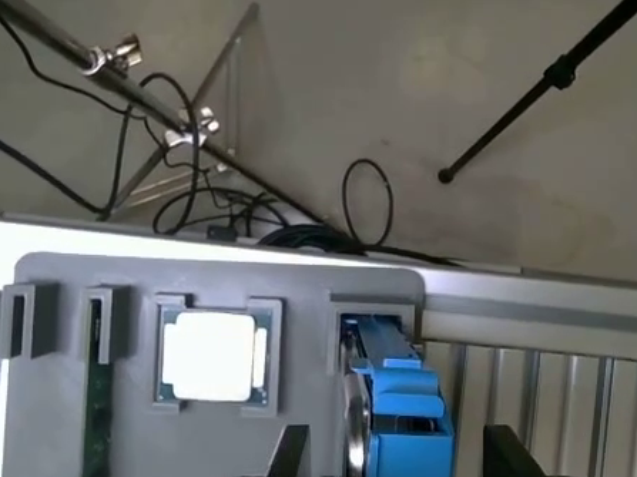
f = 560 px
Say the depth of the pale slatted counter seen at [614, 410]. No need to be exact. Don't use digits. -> eleven inches
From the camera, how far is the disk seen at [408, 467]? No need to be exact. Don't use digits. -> five inches
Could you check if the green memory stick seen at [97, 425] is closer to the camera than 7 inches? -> no
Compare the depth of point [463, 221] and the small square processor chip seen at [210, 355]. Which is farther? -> point [463, 221]
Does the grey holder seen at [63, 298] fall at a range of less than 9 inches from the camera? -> no
